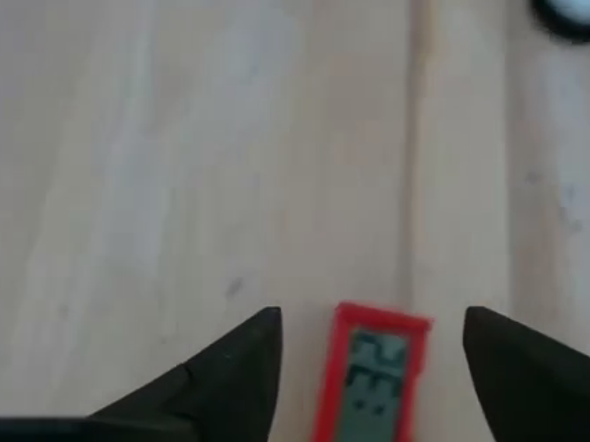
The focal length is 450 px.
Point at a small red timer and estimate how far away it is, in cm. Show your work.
Position in the image: (371, 396)
Edges: (320, 394), (413, 407)
Span in pixels = sqrt((413 - 320)**2 + (407 - 394)**2) = 94 px
True span ~ 3.2 cm
Depth = focal length * true span / span in pixels = 450 * 3.2 / 94 = 15.3 cm
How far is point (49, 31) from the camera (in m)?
0.188
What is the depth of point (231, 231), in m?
0.176
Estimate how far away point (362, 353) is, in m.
0.156
